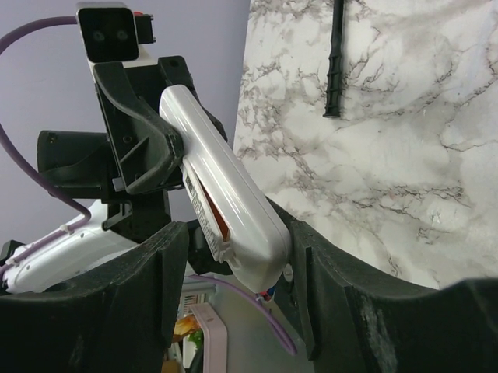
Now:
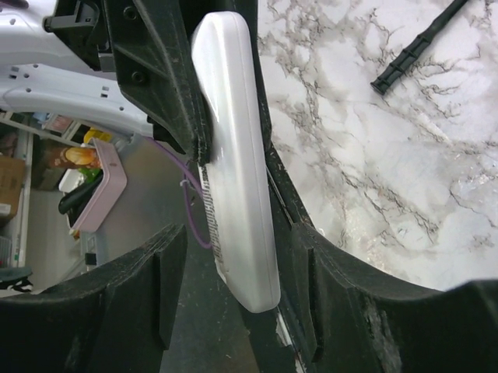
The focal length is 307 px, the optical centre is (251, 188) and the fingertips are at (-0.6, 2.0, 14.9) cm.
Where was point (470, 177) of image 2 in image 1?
[449, 120]
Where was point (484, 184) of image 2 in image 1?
[465, 115]
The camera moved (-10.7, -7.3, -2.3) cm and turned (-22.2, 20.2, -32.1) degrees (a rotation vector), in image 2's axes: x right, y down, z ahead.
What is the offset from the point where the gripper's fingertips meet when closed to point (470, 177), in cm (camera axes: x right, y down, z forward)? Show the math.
In image 1: (449, 120)
Lens distortion: small
With the camera's turn undone = (449, 120) rotated by (22.2, -20.2, 32.1) degrees = (370, 94)
Parallax in x = 370 - 470 = -100 px
Pixels from centre = 370 - 251 = 119 px
Depth = (focal length · move right - pixels from centre · move ahead) / parallax = (307 · (-10.7) - 119 · (-2.3)) / (-100) = (-3284.9 - (-273.7)) / (-100) = -3011.2 / (-100) = 30.1 cm
Right of the camera ≈ 21.9 cm
Down from the camera ≈ -1.1 cm
Offset = (right, down, depth) - fingertips = (21.9, -1.1, 30.1) - (-0.6, 2.0, 14.9) = (22.5, -3.1, 15.2) cm
Is that point where the fingertips would close? no
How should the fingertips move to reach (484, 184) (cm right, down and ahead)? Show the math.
In image 1: (465, 115)
Lens distortion: small
With the camera's turn undone = (465, 115) rotated by (22.2, -20.2, 32.1) degrees = (382, 98)
Parallax in x = 382 - 484 = -102 px
Pixels from centre = 382 - 251 = 131 px
Depth = (focal length · move right - pixels from centre · move ahead) / parallax = (307 · (-10.7) - 131 · (-2.3)) / (-102) = (-3284.9 - (-301.3)) / (-102) = -2983.6 / (-102) = 29.3 cm
Right of the camera ≈ 22.7 cm
Down from the camera ≈ -0.3 cm
Offset = (right, down, depth) - fingertips = (22.7, -0.3, 29.3) - (-0.6, 2.0, 14.9) = (23.3, -2.3, 14.4) cm
Is that point where the fingertips would close? no
